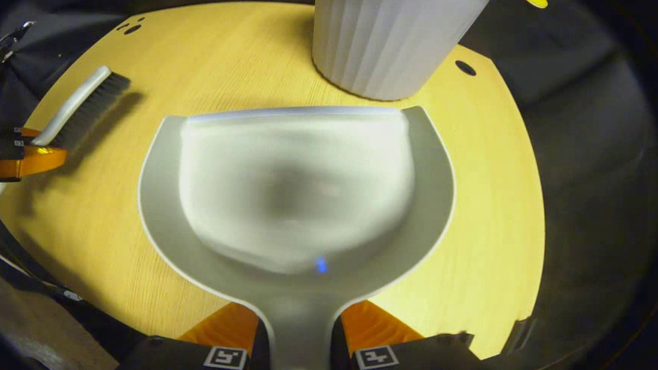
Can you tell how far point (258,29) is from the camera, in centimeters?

36.9

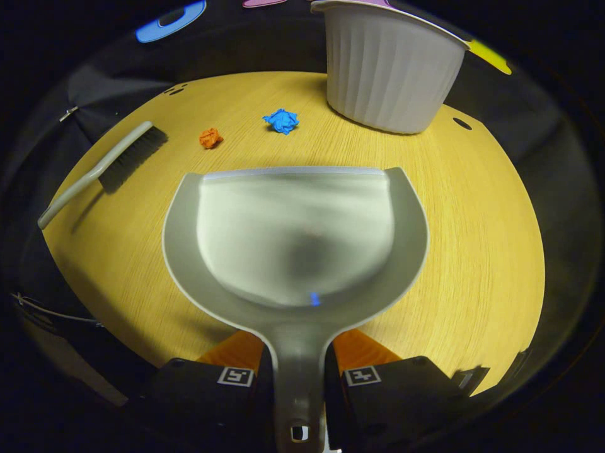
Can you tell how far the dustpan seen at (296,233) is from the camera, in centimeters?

17.8

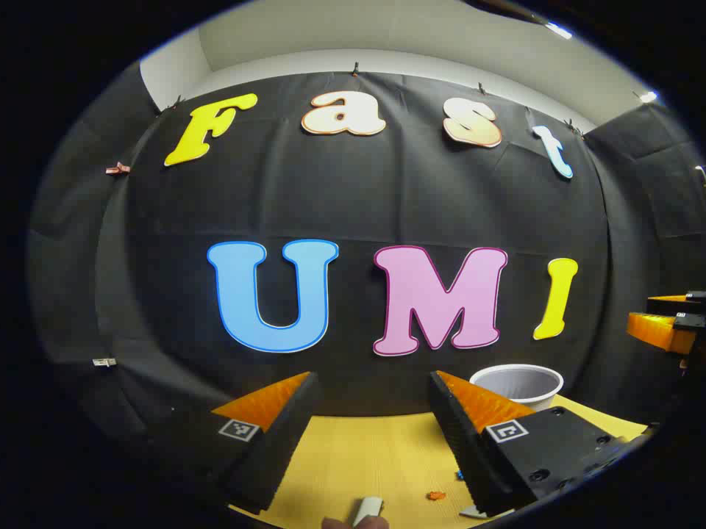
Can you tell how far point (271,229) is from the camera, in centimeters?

48.5

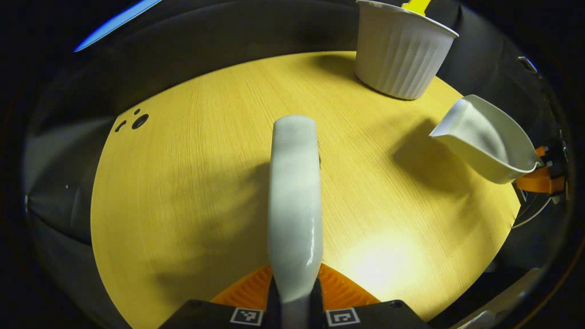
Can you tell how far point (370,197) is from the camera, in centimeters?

19.0

